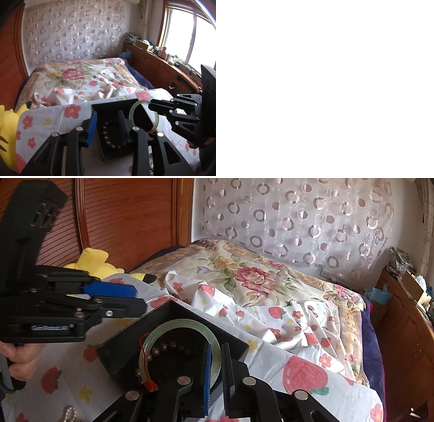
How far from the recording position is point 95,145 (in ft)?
0.55

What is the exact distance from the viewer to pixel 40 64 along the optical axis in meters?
1.36

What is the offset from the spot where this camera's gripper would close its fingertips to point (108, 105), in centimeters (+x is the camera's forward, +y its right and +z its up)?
(6.9, 0.2, 0.2)

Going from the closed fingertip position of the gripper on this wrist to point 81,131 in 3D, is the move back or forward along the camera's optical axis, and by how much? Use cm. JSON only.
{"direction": "back", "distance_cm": 5.8}

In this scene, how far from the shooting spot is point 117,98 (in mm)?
290

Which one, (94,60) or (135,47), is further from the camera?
(135,47)

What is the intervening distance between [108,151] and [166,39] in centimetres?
219.9

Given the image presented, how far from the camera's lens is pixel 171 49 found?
4.128 feet

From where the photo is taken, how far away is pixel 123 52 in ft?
5.27

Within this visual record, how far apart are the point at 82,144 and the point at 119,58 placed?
4.564ft

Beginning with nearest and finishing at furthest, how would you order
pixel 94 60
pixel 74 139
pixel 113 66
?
pixel 74 139, pixel 113 66, pixel 94 60

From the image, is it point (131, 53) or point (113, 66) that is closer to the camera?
point (113, 66)

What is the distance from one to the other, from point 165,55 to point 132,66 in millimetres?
828

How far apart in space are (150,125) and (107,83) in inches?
25.79

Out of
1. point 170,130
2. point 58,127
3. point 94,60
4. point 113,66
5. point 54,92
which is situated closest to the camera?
point 58,127

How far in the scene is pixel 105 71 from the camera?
0.97 meters

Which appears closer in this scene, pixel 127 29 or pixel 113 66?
pixel 113 66

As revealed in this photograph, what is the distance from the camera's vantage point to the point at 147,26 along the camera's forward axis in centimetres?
139.2

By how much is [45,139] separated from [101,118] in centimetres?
16.9

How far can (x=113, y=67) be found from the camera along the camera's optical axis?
1.08 metres

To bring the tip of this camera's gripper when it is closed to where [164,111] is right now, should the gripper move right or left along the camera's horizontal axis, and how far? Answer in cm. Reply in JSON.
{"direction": "right", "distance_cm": 10.4}

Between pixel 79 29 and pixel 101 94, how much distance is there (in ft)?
5.17

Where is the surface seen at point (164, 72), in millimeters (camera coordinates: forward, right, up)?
(1113, 938, 317)

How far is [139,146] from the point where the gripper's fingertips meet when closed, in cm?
8.2

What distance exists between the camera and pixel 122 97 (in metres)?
0.30

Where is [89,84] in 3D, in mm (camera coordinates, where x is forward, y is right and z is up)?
(760, -173, 76)

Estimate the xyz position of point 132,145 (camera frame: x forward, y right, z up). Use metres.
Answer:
(0.064, 0.023, -0.050)
